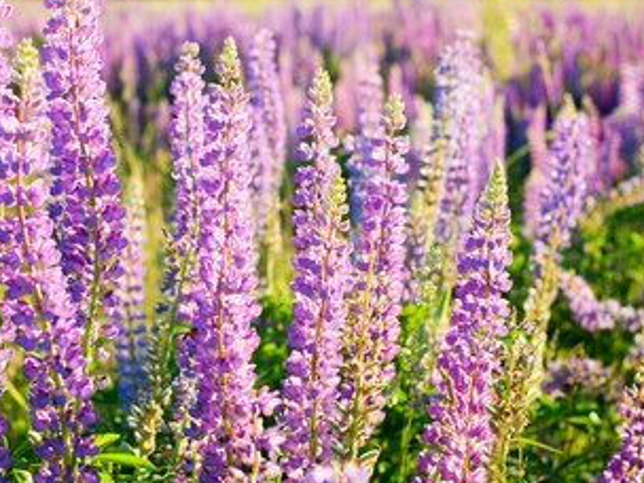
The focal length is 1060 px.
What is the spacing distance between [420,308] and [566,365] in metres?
0.83

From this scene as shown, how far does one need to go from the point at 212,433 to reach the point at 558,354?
10.2 feet

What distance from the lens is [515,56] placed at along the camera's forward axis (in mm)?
9579

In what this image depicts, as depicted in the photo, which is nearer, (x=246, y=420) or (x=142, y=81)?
(x=246, y=420)

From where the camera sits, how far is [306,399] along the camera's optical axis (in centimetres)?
231

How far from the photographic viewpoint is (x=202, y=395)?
210 centimetres

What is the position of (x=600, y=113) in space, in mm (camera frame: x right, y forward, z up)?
(2360, 9338, 1103)

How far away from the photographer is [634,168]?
6.70 metres

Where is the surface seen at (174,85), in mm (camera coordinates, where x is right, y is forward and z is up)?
(-389, 2767, 412)

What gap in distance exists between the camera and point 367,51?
7.59 metres

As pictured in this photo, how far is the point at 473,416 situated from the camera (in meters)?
2.42

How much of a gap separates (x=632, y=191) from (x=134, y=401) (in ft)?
9.95

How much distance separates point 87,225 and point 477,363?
0.90 meters

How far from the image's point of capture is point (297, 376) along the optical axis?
91.0 inches

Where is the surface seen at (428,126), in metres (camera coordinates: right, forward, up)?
(0.46, 4.70, 0.51)

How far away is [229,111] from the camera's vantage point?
2.22 m

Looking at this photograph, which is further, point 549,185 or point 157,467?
point 549,185

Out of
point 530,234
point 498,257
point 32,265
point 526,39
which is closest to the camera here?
point 32,265

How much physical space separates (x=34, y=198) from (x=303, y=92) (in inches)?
223

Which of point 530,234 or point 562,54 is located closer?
point 530,234

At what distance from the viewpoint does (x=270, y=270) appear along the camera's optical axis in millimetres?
3749

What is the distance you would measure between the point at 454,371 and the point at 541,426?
122 centimetres

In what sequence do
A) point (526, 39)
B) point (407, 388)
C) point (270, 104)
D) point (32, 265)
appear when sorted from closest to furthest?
point (32, 265), point (407, 388), point (270, 104), point (526, 39)
